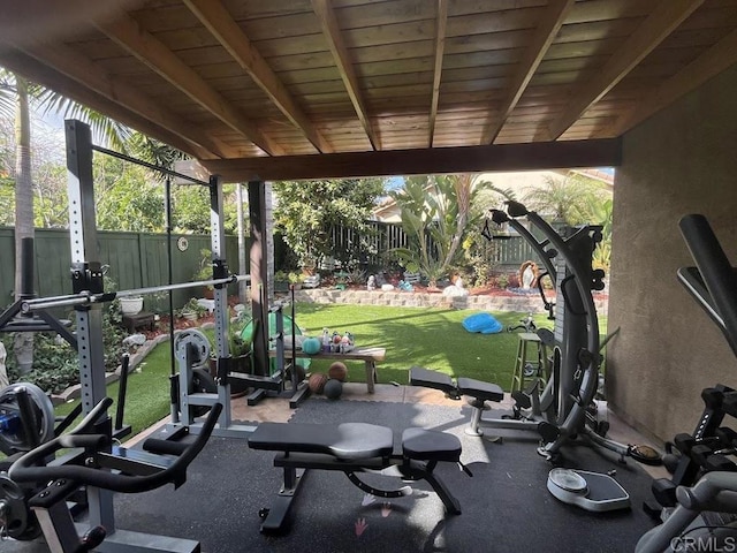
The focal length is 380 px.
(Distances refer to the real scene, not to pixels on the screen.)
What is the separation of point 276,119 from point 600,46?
93.6 inches

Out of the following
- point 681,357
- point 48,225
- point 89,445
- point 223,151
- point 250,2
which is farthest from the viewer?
point 48,225

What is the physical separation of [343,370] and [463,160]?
2.49m

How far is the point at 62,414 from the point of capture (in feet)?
10.6

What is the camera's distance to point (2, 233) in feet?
12.9

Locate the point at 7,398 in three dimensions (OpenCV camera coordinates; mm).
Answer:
(-1653, 556, 1735)

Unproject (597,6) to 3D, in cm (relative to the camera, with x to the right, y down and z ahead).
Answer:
(109, -128, 180)

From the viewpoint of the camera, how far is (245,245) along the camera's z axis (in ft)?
32.1

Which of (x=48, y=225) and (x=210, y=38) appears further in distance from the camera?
(x=48, y=225)

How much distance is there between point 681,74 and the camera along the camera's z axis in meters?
2.46

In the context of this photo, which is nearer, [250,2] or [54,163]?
[250,2]

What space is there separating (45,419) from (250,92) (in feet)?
7.64

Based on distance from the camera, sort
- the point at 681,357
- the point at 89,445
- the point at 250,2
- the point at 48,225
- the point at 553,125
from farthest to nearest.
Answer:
the point at 48,225 → the point at 553,125 → the point at 681,357 → the point at 250,2 → the point at 89,445

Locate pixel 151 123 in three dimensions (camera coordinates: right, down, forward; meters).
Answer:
(-1.83, -1.29, 3.20)

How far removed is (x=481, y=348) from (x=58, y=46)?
513 centimetres

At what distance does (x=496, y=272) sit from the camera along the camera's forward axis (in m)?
9.81

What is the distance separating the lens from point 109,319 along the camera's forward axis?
4.93m

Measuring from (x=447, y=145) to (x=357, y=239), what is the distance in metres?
6.45

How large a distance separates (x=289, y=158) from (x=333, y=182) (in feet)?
18.2

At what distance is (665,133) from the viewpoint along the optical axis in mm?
2732

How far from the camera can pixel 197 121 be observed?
3.29 m

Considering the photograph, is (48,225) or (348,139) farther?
(48,225)

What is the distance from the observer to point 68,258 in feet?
15.8
